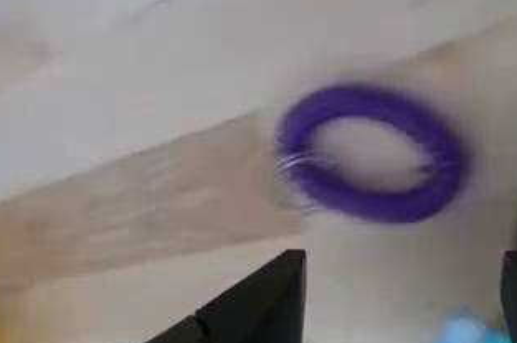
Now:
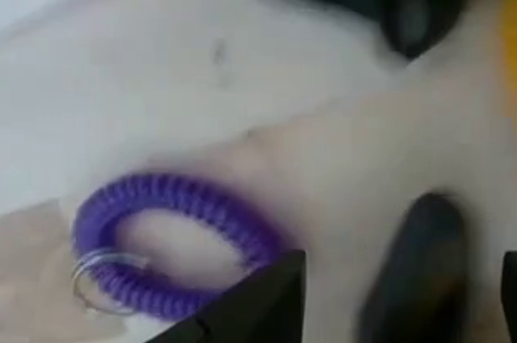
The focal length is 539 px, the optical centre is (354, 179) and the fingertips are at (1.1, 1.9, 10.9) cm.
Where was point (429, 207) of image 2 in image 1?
out of view
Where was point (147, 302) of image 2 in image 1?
[336, 199]
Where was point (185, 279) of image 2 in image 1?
[371, 180]
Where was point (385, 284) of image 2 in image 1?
out of view
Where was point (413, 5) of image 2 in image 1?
out of view
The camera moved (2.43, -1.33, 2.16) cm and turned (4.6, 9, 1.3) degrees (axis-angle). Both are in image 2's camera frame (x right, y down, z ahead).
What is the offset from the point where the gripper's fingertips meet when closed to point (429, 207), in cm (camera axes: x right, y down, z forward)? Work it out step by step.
In image 1: out of view, so can't triangulate
Depth by eye ≈ 12.0 cm
Right of the camera = (x - centre x) * depth / focal length = (429 - 354) * 12.0 / 539 = 1.7 cm
Down from the camera = (y - centre y) * depth / focal length = (207 - 179) * 12.0 / 539 = 0.6 cm
From the fingertips = (right, down, depth) - fingertips = (1.7, 0.6, 12.0) - (1.1, 1.9, 10.9) = (0.6, -1.3, 1.1) cm
Is that point where the fingertips would close? maybe
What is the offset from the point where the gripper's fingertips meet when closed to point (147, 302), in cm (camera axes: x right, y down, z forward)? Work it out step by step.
In image 1: (336, 199)
Lens distortion: small
With the camera's turn undone = (336, 199) rotated by (-4.6, -9, -1.3) degrees = (251, 245)
Shift in x = 251 - 147 = 104 px
Pixels from centre = 251 - 354 = -103 px
Depth = (focal length * move right - pixels from centre * move ahead) / shift = (539 * 2.43 - (-103) * 2.16) / 104 = (1309.77 - (-222.48)) / 104 = 1532.25 / 104 = 14.7 cm
Right of the camera = (x - centre x) * depth / focal length = (147 - 354) * 14.7 / 539 = -5.6 cm
Down from the camera = (y - centre y) * depth / focal length = (302 - 179) * 14.7 / 539 = 3.4 cm
From the fingertips = (right, down, depth) - fingertips = (-5.6, 3.4, 14.7) - (1.1, 1.9, 10.9) = (-6.7, 1.5, 3.8) cm
Is that point where the fingertips would close? no
